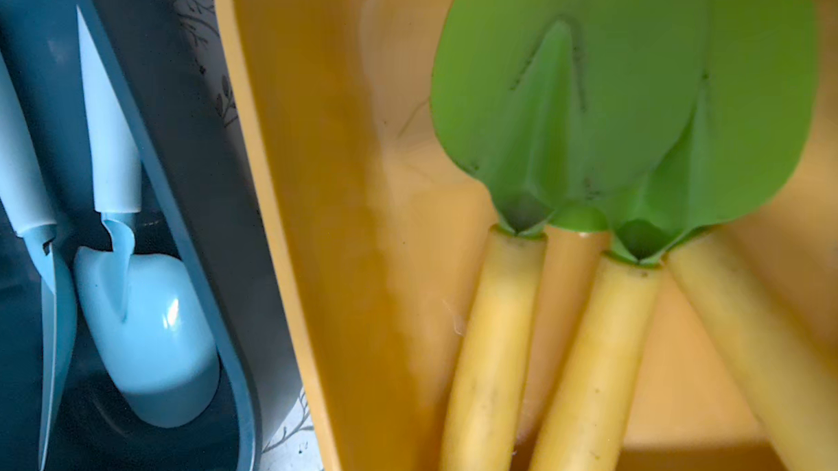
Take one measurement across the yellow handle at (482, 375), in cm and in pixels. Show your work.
Real span ~ 2.1 cm
Edge pixels: (456, 371), (523, 383)
Apparent span = sqrt((523 - 456)**2 + (383 - 371)**2) = 68 px
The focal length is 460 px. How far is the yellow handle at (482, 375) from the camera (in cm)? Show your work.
Distance = focal length * real span / apparent span = 460 * 2.1 / 68 = 14.2 cm
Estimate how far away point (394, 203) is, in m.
0.173
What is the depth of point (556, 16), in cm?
12.1
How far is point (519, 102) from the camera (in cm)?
12.7
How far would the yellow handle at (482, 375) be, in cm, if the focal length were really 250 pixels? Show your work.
Distance = focal length * real span / apparent span = 250 * 2.1 / 68 = 7.7 cm
